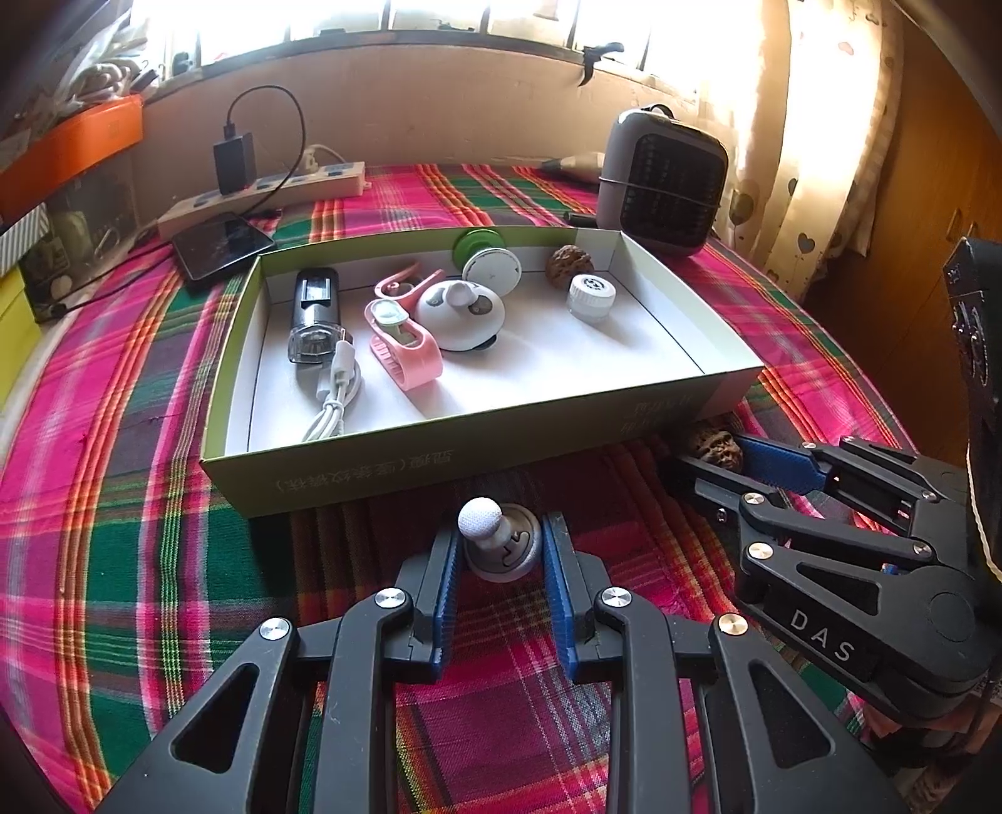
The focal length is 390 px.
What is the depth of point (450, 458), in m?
0.12
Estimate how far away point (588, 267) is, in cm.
22.4
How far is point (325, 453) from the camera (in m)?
0.10
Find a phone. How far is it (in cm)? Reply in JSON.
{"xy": [218, 245], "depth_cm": 23.2}
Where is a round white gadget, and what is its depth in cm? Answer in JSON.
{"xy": [460, 311], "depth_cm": 17.7}
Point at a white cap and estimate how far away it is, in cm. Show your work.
Position in the image: (590, 298)
Edges: (568, 289), (611, 307)
Size in the image = √((611 − 568)² + (307 − 289)²) = 47 px
Actual size ≈ 2.7 cm
Distance from the camera = focal length × actual size ÷ size in the image = 390 × 2.7 ÷ 47 = 22.4 cm
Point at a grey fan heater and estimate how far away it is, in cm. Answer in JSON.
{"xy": [663, 178], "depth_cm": 25.5}
